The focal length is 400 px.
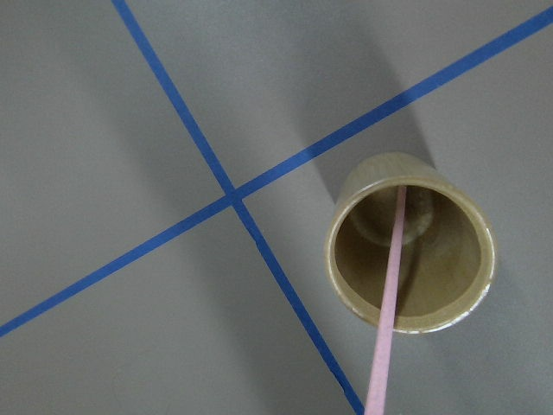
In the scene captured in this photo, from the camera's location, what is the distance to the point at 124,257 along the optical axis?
0.376m

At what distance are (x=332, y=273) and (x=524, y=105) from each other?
197 mm

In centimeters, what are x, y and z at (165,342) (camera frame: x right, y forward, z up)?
(-10.9, 39.0, -13.3)

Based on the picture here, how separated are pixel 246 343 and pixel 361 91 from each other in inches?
9.63

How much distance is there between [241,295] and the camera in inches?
14.25

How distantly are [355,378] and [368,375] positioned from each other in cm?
1.2

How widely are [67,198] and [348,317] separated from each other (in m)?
0.279

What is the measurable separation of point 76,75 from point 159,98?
0.078m

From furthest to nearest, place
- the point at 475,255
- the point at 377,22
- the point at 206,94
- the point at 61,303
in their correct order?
the point at 61,303 > the point at 206,94 > the point at 377,22 > the point at 475,255

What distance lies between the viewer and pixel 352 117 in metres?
0.308

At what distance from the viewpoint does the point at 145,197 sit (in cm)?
35.7

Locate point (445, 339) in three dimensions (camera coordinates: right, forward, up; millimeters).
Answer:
(140, 334, -111)

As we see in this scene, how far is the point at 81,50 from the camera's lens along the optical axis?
33.7 cm

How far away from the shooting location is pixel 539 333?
0.318m

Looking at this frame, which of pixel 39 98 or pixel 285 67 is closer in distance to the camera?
pixel 285 67

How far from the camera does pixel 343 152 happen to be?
12.40 inches

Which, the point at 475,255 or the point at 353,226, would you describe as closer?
the point at 475,255

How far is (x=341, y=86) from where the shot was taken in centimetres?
30.4

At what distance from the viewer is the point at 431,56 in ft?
0.943

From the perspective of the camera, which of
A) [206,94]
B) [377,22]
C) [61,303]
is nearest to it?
[377,22]

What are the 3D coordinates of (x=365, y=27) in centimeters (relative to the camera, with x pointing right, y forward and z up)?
(6.4, 29.1, 13.0)

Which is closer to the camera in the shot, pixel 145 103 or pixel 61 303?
pixel 145 103

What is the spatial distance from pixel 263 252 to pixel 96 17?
0.239 m
